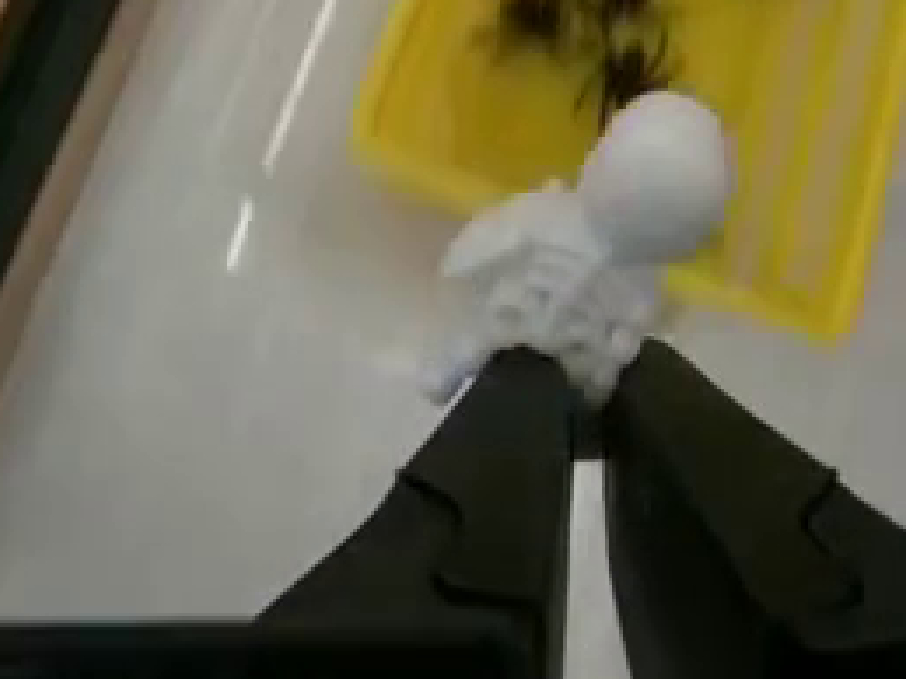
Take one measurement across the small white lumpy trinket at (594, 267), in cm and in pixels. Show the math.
Real size ≈ 1.7 cm
Edge pixels: (497, 204), (658, 309)
Size in pixels = √((658 − 497)² + (309 − 204)²) = 192 px
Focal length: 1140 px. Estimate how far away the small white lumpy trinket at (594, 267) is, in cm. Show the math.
Depth = focal length × real size / size in pixels = 1140 × 1.7 / 192 = 10.1 cm
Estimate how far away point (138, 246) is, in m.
0.263
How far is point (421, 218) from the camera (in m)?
0.280
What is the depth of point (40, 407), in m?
0.249
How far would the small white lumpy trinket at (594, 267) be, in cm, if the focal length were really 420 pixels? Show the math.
Depth = focal length × real size / size in pixels = 420 × 1.7 / 192 = 3.7 cm
